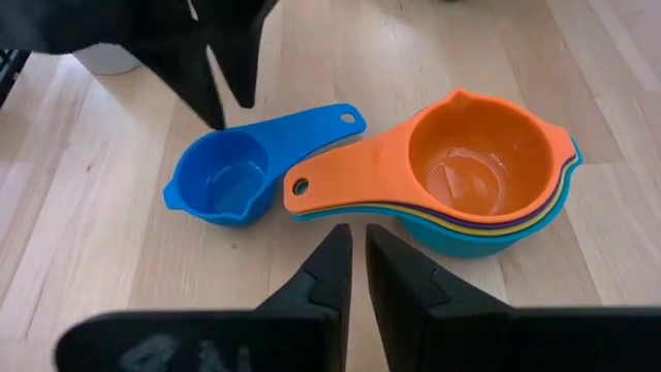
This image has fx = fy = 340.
What's the z-distance of the surface at (19,133) from the camera?
=> 30.0 centimetres or so.
How much distance separates the camera from the orange cup seen at (475,164)?
=> 18.8 centimetres or so.
What depth would a depth sensor at the camera report for the blue measuring cup seen at (223,186)?
=> Roughly 21.8 centimetres from the viewpoint.
How far away from the viewer does the surface at (82,337) sit?
=> It's about 3.4 centimetres away.
Which of these two is further from the camera: the surface at (467,206), the surface at (416,54)?
=> It would be the surface at (416,54).
Tell me how far into the scene the surface at (248,174) sits, measured from the camera.
=> About 22.2 centimetres.
So how far away from us is the surface at (196,205) in this picture?
=> Somewhere near 19.4 centimetres.
